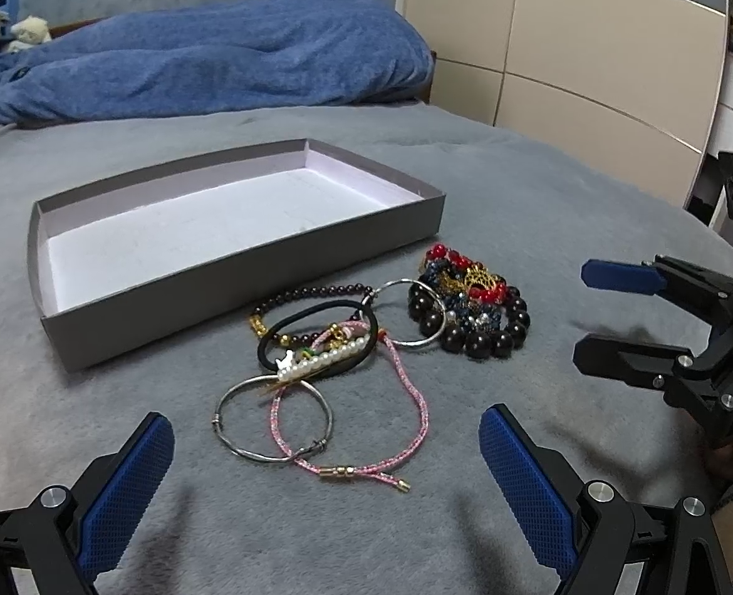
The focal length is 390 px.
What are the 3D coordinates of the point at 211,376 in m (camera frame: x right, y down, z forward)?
(-0.072, 0.037, 0.167)

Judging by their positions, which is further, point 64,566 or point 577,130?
point 577,130

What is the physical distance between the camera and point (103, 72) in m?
0.686

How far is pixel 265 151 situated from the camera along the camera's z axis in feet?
1.228

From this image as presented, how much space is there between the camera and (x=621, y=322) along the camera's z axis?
257 millimetres

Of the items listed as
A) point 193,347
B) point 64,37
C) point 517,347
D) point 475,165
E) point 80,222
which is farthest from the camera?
point 64,37

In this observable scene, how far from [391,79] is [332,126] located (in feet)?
1.439

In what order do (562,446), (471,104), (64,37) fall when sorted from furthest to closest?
(471,104)
(64,37)
(562,446)

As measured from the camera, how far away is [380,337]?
19.2 centimetres

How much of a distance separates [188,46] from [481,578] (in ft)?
4.050

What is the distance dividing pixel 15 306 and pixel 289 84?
36.96 inches

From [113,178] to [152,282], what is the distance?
0.629ft

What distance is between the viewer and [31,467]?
103 mm

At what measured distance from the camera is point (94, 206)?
0.266 meters

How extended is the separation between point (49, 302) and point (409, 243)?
256 mm

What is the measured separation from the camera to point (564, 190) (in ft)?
1.799

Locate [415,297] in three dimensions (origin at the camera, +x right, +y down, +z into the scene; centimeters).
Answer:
(2.9, 0.0, 22.9)

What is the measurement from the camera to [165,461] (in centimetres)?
9.5

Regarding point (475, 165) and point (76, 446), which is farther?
point (475, 165)

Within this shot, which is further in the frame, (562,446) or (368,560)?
(562,446)

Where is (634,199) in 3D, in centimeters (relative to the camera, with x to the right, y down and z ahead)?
(51.1, -18.5, 58.4)

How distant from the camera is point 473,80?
1538 mm

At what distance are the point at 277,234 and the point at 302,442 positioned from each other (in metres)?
0.179
